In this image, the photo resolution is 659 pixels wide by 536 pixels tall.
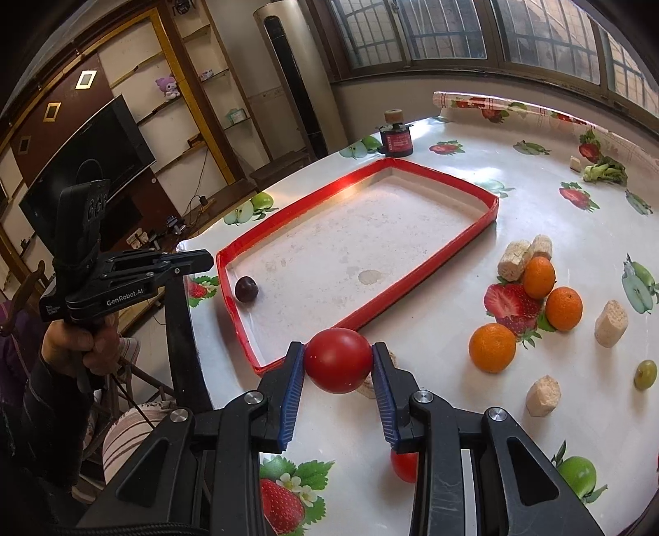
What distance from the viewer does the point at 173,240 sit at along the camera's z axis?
5.108 feet

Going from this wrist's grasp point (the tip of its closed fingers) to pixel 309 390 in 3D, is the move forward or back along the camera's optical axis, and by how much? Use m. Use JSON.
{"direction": "forward", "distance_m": 0.057}

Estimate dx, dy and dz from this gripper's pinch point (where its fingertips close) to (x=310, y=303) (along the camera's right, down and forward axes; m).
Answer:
(-0.026, -0.018, 0.115)

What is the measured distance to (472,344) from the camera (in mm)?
155

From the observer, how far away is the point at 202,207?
5.864 feet

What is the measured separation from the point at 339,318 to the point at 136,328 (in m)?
2.184

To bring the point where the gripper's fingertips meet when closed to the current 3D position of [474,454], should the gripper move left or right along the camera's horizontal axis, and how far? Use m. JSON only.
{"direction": "right", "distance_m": 0.043}

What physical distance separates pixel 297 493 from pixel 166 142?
2237 mm

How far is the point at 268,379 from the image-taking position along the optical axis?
0.090 m

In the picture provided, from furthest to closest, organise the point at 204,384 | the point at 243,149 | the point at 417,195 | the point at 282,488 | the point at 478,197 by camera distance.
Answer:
the point at 243,149 > the point at 417,195 > the point at 478,197 > the point at 204,384 > the point at 282,488

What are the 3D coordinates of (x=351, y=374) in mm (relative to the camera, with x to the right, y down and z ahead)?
(7, 39, 104)

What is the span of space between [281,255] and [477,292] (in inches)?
8.87

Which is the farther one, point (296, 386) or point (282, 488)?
point (282, 488)

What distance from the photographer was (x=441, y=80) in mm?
1025

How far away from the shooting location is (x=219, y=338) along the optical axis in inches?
9.51

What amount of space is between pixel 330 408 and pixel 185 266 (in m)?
0.174

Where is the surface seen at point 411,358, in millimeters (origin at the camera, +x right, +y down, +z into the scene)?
(57, 56, 181)

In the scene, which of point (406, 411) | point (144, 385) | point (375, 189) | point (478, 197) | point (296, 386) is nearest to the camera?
point (406, 411)

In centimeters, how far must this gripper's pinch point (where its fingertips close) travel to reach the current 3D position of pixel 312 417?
7.7

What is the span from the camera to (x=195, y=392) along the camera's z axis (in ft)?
0.636

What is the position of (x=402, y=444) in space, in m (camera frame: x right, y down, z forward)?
(0.020, 0.049, 0.064)

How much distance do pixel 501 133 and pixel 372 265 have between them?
1.678 ft

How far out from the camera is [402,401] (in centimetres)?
7.7

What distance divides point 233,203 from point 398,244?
1.699 m

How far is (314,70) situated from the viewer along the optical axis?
140.6 centimetres

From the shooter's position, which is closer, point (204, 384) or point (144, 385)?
point (204, 384)

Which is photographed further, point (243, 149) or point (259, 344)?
point (243, 149)
